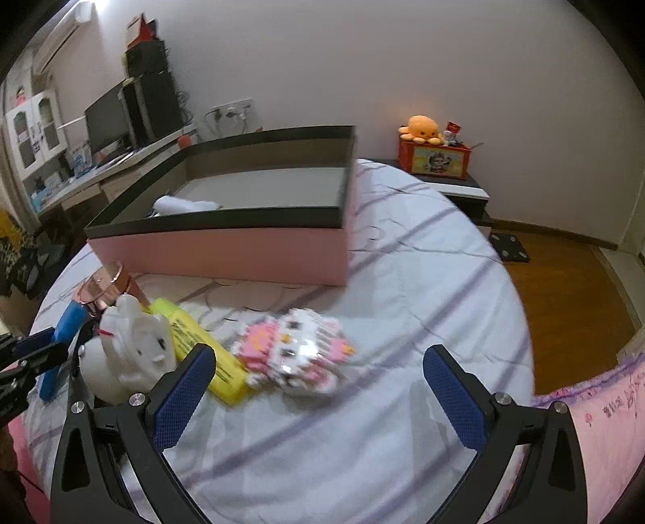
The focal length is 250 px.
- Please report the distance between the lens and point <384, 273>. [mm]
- Approximately 170 mm.
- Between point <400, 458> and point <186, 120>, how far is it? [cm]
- Approximately 157 cm.
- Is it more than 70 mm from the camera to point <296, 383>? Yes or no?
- Yes.
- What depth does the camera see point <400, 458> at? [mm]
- Approximately 85 mm.
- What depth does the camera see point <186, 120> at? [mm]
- Approximately 1053 mm.
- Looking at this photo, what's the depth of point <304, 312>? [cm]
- Approximately 12 cm.
